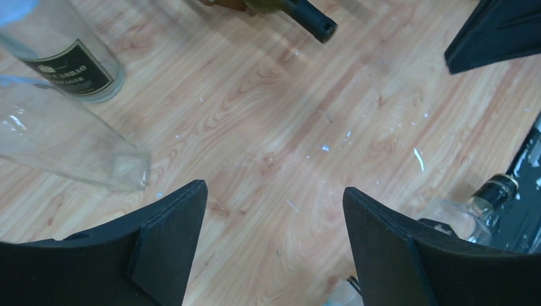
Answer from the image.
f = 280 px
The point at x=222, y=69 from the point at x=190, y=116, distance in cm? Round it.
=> 9
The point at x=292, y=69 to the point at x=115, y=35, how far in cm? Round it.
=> 28
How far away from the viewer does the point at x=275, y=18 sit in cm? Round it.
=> 44
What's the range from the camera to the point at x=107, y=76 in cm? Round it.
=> 35
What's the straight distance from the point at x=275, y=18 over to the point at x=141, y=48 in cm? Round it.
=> 21
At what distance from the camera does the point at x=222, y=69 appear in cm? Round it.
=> 41
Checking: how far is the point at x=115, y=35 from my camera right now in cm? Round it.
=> 42
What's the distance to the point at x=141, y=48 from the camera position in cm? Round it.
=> 42
